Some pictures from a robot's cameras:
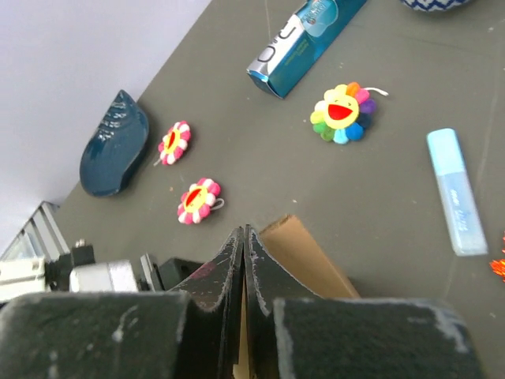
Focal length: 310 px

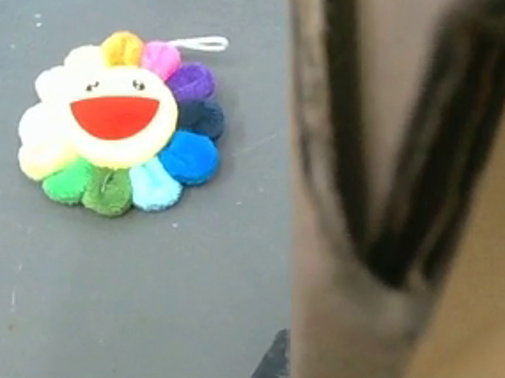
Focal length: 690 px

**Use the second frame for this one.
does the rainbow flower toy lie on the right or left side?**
left

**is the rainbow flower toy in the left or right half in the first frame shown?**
right

